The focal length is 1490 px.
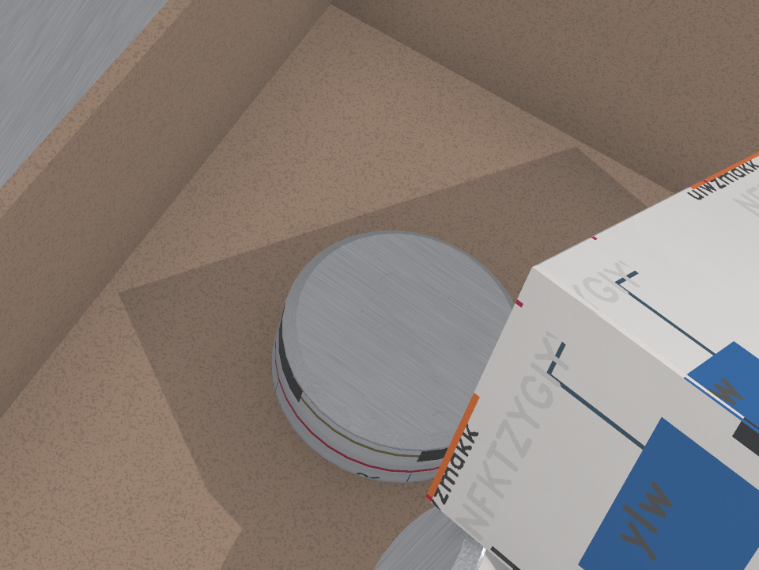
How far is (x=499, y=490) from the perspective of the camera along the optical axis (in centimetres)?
38.8

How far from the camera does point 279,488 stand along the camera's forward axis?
1.651 feet

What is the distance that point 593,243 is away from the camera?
37.6cm

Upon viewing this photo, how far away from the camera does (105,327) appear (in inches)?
20.53

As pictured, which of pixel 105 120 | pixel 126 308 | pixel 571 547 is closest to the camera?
pixel 571 547

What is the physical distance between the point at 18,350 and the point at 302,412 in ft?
0.310

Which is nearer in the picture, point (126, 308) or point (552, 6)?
point (126, 308)

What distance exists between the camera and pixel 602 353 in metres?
0.355

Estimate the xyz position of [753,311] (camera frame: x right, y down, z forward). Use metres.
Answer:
(0.094, 0.007, 0.375)

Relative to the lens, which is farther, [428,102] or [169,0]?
[428,102]

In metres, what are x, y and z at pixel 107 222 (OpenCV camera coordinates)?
(-0.090, -0.020, 0.492)

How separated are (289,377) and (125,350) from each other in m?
0.063

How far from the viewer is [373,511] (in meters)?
0.506

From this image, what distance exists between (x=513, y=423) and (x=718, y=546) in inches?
2.34

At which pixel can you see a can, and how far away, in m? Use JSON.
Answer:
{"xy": [386, 351], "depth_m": 0.498}

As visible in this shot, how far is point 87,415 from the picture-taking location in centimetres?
50.3

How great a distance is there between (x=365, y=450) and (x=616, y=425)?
0.147m

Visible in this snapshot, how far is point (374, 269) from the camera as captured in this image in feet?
1.686
